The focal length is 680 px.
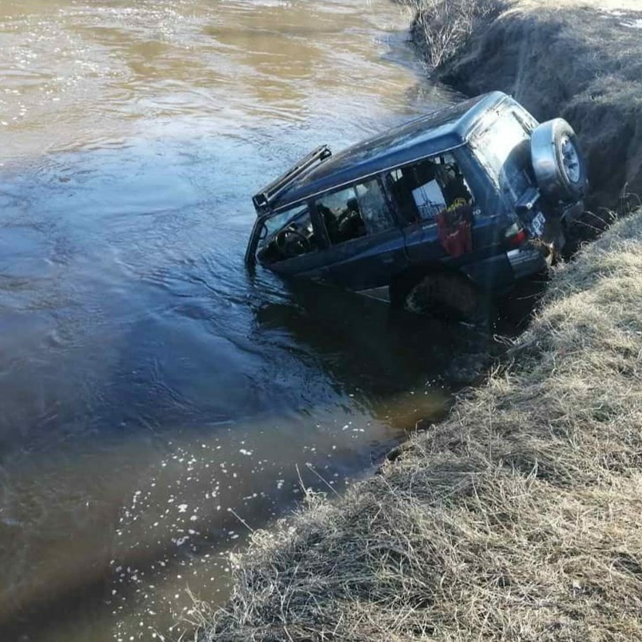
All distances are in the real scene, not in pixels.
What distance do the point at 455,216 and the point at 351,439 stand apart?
2.38m

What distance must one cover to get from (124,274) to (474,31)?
47.4 feet

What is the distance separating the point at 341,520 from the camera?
388cm

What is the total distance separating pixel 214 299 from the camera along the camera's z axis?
8680mm

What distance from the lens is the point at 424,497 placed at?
3793mm

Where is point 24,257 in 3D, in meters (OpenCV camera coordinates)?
(-4.18, -0.90, 9.62)

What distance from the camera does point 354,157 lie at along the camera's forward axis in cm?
730

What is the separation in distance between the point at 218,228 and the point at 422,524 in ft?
26.0

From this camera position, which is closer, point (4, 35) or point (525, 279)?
point (525, 279)

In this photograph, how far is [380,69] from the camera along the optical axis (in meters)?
20.8

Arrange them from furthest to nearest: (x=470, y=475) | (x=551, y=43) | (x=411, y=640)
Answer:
1. (x=551, y=43)
2. (x=470, y=475)
3. (x=411, y=640)

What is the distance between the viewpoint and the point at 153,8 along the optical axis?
27.6 metres

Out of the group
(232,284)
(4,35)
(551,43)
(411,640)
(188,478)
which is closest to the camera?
(411,640)

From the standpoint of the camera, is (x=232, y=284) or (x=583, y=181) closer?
(x=583, y=181)

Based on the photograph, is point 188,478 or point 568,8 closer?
point 188,478

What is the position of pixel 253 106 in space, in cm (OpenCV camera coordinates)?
(-168, -537, 1703)

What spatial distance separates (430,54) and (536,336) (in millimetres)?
18012

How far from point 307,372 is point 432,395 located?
1.36 metres

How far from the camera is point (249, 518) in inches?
208

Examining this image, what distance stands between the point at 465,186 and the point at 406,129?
1.31m

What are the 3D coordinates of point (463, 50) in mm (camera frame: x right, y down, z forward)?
(4110, -7796, 19656)

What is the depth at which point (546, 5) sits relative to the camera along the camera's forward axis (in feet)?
53.8

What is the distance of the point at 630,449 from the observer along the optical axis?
3.78 metres
